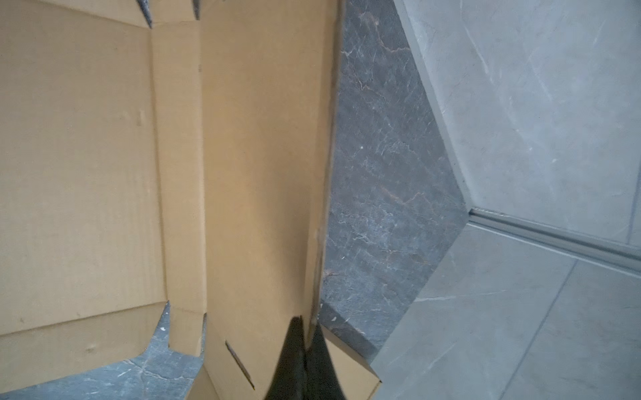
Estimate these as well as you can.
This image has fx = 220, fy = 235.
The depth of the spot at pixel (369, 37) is 32 centimeters.
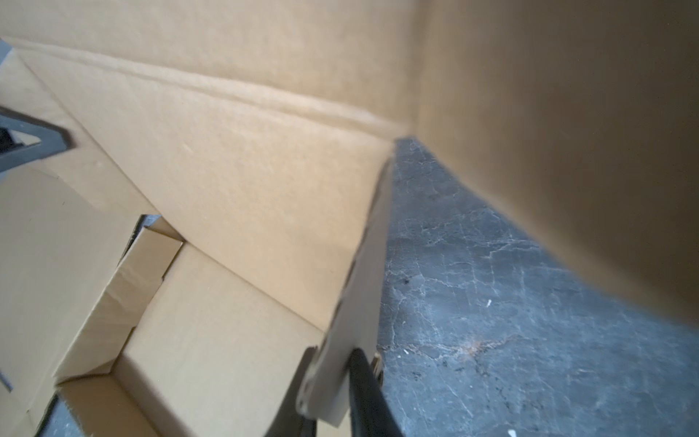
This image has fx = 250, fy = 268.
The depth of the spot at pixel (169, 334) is 28 centimeters.
